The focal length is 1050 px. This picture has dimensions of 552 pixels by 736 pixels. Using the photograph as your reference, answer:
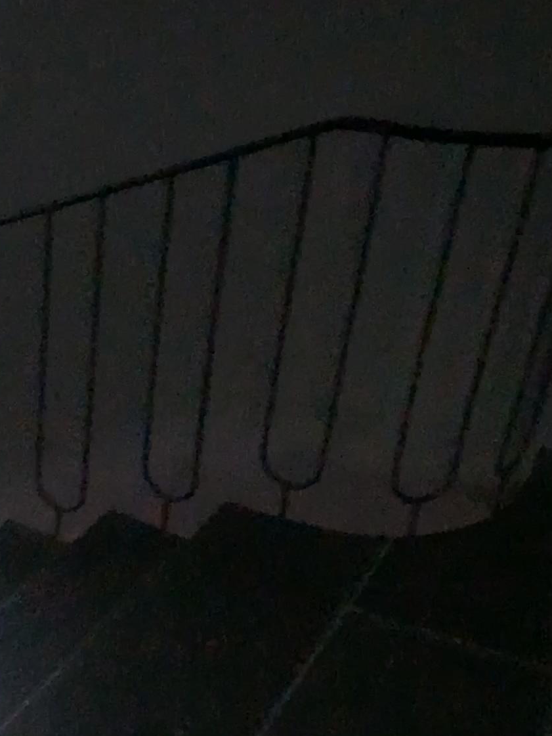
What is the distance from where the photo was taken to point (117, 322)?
2770mm

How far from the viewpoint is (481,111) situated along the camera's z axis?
7.47 feet

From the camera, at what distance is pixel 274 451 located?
2757 millimetres

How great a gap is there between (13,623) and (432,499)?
1.13 m

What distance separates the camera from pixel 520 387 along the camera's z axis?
2541mm

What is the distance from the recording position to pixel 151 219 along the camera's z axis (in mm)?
2628

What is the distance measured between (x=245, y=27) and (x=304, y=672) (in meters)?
1.41

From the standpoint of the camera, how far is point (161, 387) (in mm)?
2864

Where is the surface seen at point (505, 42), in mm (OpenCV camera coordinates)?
(482, -682, 2200)

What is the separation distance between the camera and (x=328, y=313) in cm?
253

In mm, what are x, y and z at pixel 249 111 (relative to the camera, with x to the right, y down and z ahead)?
(-61, -601, 2456)

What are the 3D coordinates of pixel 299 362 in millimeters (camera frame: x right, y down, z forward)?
(58, -14, 2627)

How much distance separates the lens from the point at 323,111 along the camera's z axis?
239 cm

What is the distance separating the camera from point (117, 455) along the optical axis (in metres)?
2.96

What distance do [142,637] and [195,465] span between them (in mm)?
689
